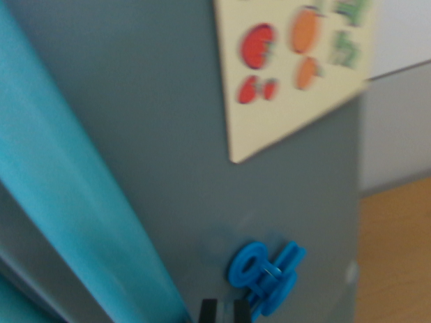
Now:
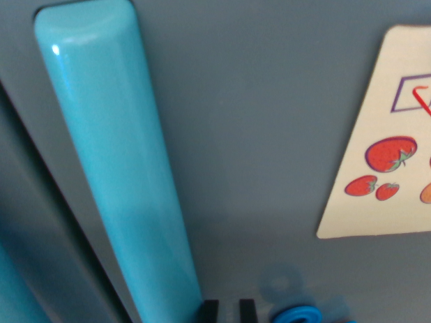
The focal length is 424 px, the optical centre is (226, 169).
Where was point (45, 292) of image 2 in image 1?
out of view
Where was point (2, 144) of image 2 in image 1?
out of view
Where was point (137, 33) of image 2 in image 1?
out of view
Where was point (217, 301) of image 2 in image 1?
on the gripper
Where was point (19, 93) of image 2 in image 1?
out of view
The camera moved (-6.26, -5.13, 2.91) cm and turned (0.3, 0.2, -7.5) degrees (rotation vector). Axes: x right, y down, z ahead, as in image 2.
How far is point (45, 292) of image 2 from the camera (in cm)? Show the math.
Match in image 1: out of view, so can't triangulate
Depth ≈ 15.2 cm
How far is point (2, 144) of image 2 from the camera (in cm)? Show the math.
Match in image 1: out of view, so can't triangulate
Depth ≈ 11.3 cm
